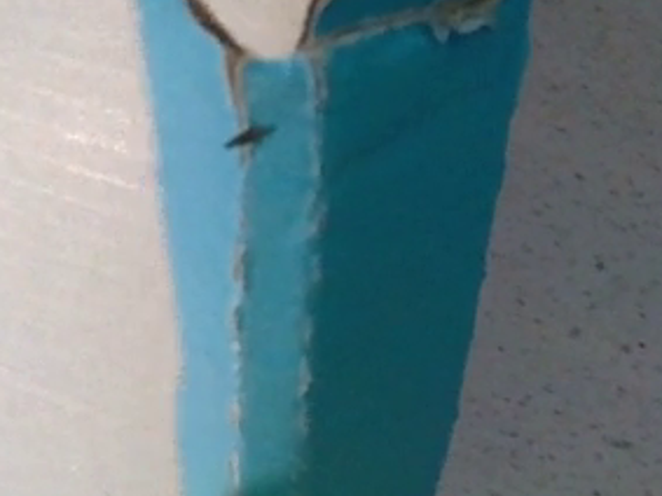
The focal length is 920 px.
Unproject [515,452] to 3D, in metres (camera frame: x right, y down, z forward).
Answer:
(0.070, 0.078, 0.353)

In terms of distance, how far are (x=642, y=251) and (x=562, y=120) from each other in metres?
0.070

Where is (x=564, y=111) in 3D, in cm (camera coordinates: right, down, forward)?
(10.4, -6.1, 41.7)

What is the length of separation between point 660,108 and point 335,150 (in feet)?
1.256

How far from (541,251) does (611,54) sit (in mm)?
107

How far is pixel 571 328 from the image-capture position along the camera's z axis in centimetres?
37.3

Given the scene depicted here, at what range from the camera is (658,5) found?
0.439 m

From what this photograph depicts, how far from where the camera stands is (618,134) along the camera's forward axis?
0.410 metres

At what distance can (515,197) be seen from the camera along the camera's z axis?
0.399 meters

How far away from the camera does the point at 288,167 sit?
2.51 inches

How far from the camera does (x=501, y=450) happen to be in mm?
353

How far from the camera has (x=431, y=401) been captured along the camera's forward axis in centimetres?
8.5

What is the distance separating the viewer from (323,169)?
0.209 ft

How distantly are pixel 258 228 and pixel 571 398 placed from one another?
31.7 centimetres

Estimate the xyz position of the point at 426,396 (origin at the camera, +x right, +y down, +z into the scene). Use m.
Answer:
(0.009, 0.014, 0.084)

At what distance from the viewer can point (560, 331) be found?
37.3 centimetres
